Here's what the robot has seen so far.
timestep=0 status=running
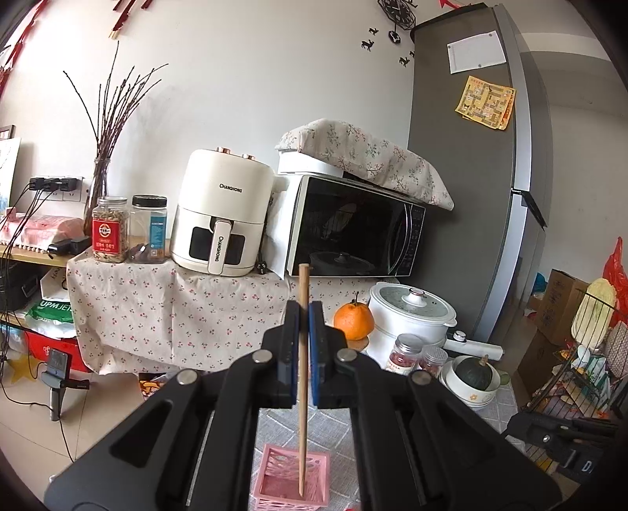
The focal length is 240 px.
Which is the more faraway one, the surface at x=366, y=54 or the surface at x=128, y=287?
The surface at x=366, y=54.
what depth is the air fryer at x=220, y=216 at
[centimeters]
52.0 cm.
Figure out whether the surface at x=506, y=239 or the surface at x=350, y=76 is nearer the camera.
The surface at x=506, y=239.
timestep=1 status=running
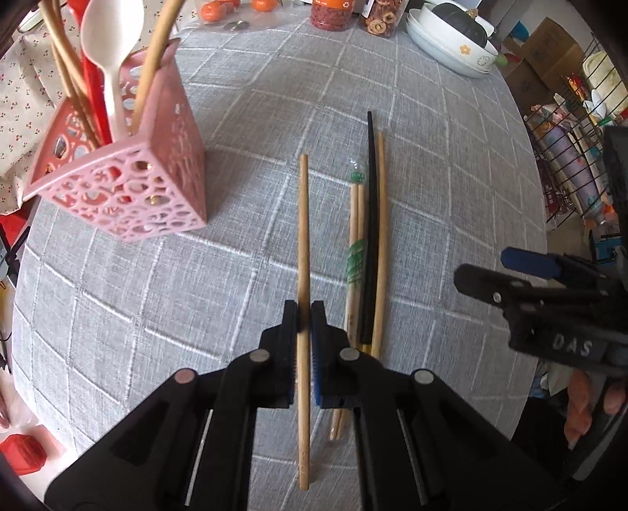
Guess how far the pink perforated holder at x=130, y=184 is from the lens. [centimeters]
8.3 cm.
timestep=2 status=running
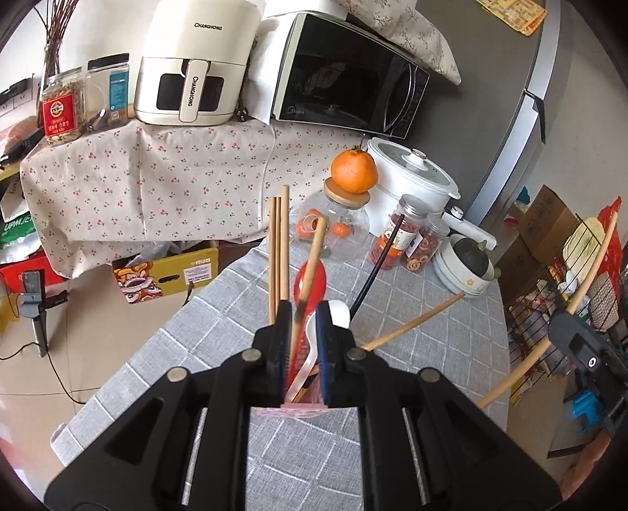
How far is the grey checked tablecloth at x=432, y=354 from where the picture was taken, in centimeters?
34.2 cm.
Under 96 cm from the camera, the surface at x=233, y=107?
Yes.
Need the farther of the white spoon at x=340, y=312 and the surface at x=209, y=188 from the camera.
The surface at x=209, y=188.
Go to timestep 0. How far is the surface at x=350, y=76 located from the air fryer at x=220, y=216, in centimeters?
83.2 cm.
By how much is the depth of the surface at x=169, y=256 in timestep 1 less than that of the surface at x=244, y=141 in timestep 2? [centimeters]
32.4 cm.
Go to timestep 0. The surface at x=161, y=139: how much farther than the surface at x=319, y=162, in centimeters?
9.2 cm.
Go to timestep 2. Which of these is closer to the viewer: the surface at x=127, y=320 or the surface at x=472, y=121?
The surface at x=127, y=320.
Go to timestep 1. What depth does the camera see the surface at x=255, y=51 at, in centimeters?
20.4 cm.
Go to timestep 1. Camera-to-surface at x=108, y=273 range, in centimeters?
13.7 cm.
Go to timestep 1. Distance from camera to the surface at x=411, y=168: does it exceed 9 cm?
Yes.
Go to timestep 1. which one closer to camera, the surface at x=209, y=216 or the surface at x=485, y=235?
The surface at x=209, y=216.
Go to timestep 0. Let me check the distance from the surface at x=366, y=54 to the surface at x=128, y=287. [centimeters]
127.5 cm.
